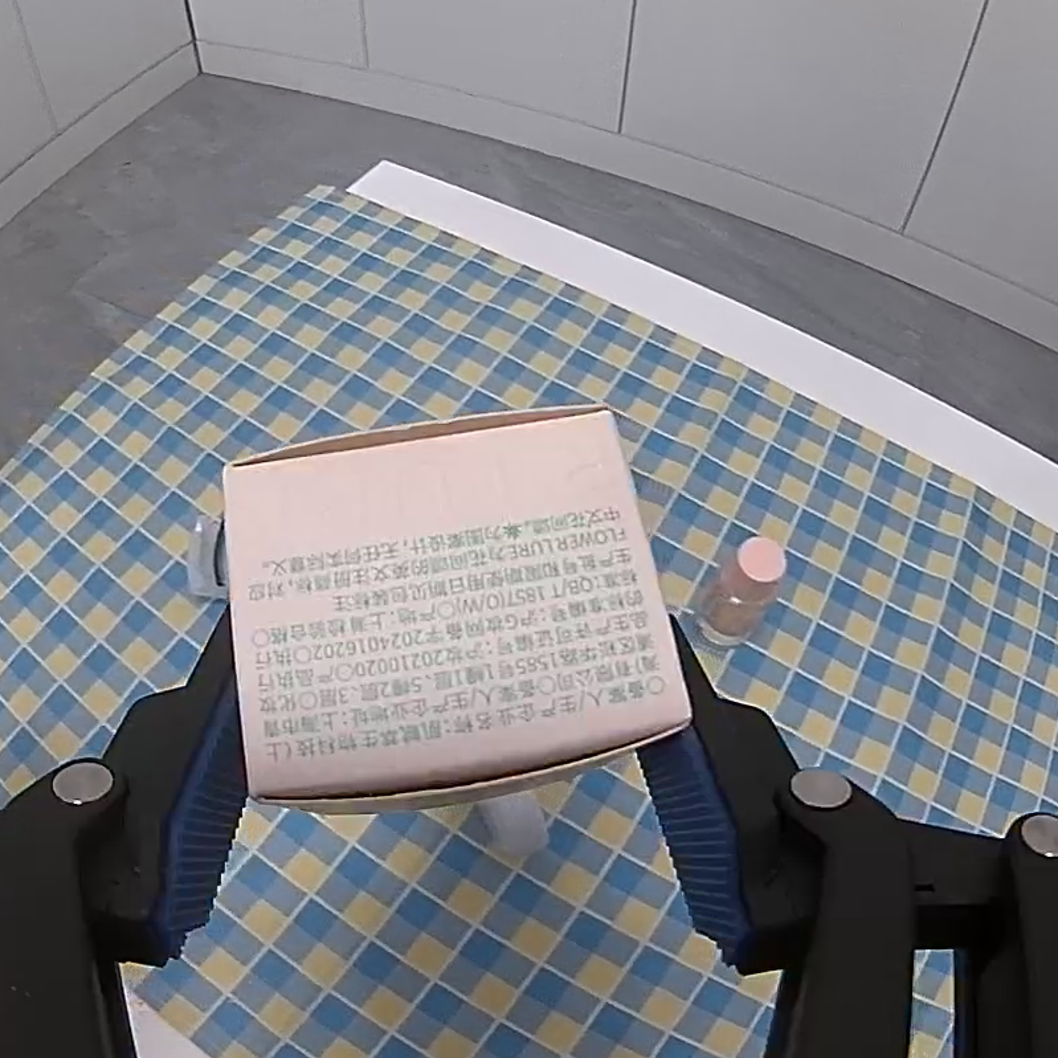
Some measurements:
Measure the straight-line distance from the box at (449, 620) to the blue-and-yellow checked cloth at (530, 1044). Give it in cm. Digits only.
Answer: 25.7
From this vantage point, how far off is the blue-and-yellow checked cloth at (530, 1044), in cm? Digits only.
Answer: 23.6
Does the box at (449, 620) stretch wider than 2 centimetres?
Answer: Yes
For this image, determine the depth of the box at (449, 620). Give it in cm. Digits only.
Answer: 9.1
